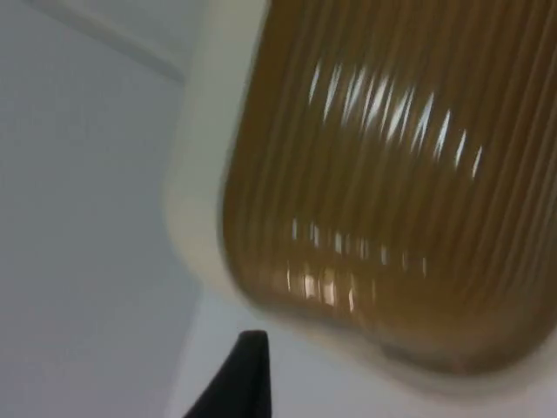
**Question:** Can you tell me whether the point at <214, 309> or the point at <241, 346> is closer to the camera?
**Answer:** The point at <241, 346>

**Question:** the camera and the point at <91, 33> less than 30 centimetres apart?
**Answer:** No

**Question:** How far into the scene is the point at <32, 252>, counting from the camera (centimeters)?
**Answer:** 47.5 centimetres

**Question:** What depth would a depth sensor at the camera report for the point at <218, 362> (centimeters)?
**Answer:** 58.2 centimetres

